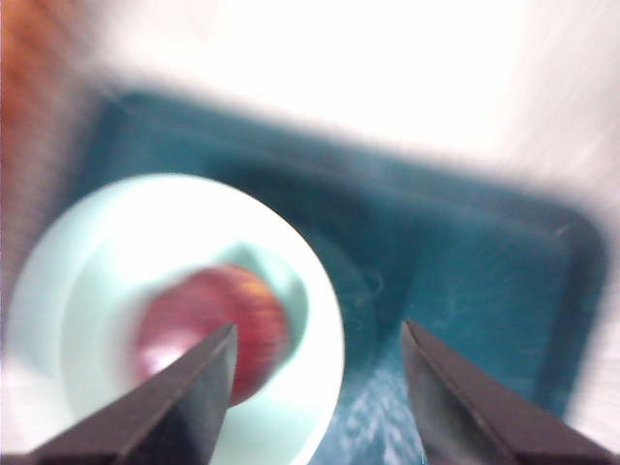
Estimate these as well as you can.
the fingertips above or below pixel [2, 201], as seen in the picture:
below
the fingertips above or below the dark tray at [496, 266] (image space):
below
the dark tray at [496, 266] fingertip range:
119 millimetres
